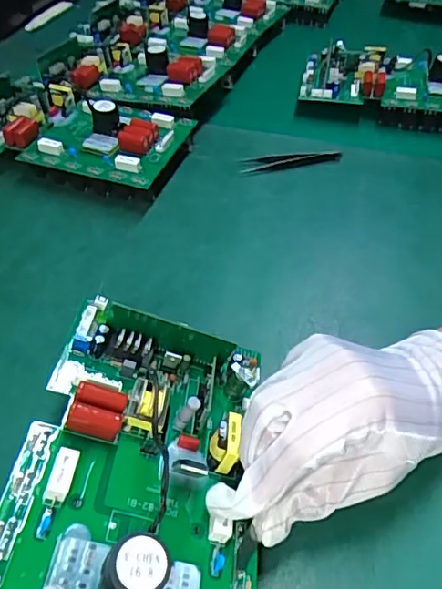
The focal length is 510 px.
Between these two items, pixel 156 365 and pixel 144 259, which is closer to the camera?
pixel 156 365

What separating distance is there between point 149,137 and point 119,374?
258 mm

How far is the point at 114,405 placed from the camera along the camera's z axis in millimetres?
271

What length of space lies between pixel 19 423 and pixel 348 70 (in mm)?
517

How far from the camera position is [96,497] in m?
0.252

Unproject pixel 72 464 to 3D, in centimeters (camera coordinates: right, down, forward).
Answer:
(-7.1, 8.1, 24.9)

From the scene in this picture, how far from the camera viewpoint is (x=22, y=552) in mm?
225

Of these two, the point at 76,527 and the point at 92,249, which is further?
the point at 92,249

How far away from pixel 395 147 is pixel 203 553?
0.471 meters

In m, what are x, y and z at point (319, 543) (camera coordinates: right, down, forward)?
(0.054, 0.138, 0.287)

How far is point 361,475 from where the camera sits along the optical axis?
254 mm

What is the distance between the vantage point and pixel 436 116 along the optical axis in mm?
569

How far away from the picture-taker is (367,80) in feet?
1.896

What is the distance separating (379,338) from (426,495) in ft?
0.413

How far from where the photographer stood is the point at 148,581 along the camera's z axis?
20.5 centimetres

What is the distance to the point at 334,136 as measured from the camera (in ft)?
1.880

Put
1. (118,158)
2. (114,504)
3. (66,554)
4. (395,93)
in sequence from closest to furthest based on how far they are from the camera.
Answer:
(66,554) → (114,504) → (118,158) → (395,93)

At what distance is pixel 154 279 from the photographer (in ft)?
1.398

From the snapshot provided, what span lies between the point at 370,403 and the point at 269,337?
0.508 feet

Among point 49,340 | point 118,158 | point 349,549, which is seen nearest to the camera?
point 349,549

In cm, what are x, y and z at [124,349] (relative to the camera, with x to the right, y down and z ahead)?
(-5.7, 3.2, 30.4)

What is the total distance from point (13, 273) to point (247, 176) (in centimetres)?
23.9

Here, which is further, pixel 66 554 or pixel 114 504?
pixel 114 504
